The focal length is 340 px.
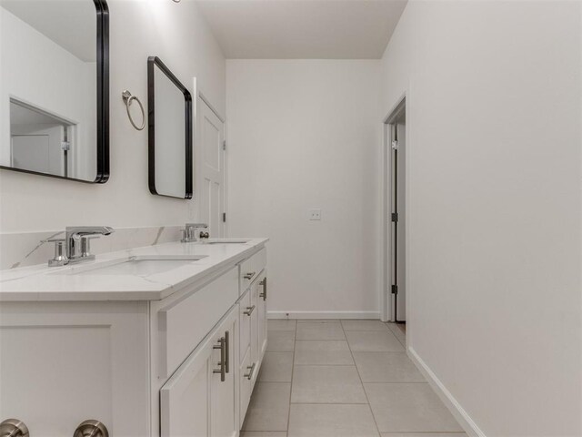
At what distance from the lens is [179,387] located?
0.71 m

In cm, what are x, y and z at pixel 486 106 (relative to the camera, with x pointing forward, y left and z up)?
(135, -78, 45)

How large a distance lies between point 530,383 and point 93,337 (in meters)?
1.26

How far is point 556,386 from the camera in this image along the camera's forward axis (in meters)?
0.97

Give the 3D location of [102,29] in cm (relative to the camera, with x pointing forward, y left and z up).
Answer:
(129, 72, 72)

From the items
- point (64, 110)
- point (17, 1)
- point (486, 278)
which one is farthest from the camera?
point (486, 278)

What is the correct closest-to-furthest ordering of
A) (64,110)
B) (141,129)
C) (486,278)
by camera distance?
(64,110) → (486,278) → (141,129)

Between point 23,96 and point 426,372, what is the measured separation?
2271mm

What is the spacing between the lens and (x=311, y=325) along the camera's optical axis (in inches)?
121

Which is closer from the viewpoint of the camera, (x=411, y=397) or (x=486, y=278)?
(x=486, y=278)

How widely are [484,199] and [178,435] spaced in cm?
132

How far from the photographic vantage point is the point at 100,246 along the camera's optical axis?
1.27m

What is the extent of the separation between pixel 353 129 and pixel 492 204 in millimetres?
2086

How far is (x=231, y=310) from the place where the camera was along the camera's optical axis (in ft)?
4.04

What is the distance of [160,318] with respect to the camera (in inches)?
25.3

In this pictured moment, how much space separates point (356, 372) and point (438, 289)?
76 cm

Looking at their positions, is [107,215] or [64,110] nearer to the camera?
[64,110]

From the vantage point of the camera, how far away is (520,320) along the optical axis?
44.7 inches

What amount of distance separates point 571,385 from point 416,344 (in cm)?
137

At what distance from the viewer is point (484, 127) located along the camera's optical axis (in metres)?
1.36

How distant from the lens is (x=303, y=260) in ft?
10.6

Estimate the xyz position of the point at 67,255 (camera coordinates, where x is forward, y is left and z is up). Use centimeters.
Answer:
(100, 66, -11)

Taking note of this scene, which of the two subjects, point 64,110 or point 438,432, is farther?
point 438,432
